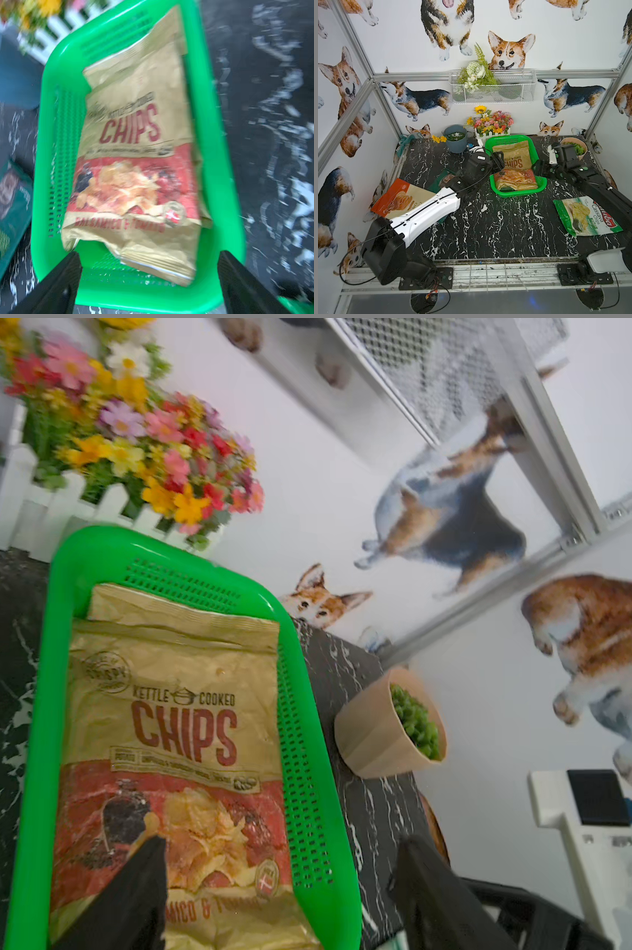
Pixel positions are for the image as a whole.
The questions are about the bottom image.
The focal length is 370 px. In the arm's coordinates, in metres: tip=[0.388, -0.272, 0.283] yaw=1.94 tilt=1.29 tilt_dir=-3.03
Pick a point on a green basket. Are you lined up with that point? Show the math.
Green basket: at (36, 722)
Spot straight below the gripper: (56, 928)
Error right in the image ≈ -0.050 m
Error up in the image ≈ 0.096 m
Image right, in the arm's axes = (cos(yaw), sin(yaw)) = (cos(1.94), sin(1.94)) = (-0.361, 0.933)
Image up, in the arm's axes = (-sin(yaw), cos(yaw)) = (-0.933, -0.361)
Move = error right × image right + error up × image up = -0.050 × (-0.361, 0.933) + 0.096 × (-0.933, -0.361) = (-0.072, -0.081) m
New position = tip + move = (0.388, -0.272) + (-0.072, -0.081) = (0.316, -0.353) m
Length of the move = √((-0.072)² + (-0.081)²) = 0.108 m
Lined up (within 0.02 m)? 0.108 ≥ 0.02, so no
